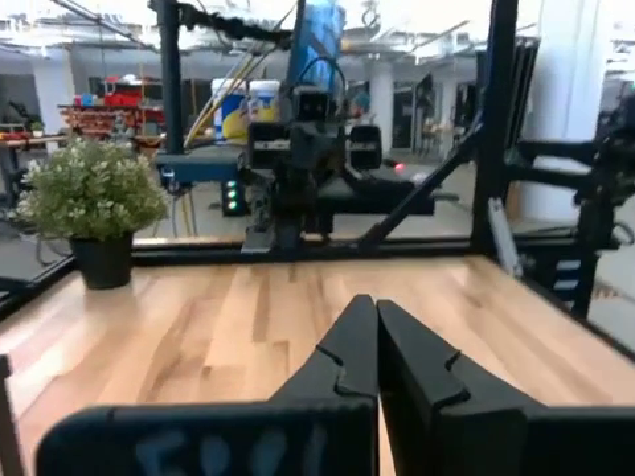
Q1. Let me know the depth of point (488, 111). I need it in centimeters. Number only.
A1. 72.1

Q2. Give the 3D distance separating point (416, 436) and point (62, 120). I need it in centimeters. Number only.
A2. 505.3

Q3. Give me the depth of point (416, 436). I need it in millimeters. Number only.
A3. 69

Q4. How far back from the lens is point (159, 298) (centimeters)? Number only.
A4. 63.4

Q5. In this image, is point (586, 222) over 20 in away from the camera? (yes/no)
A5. Yes

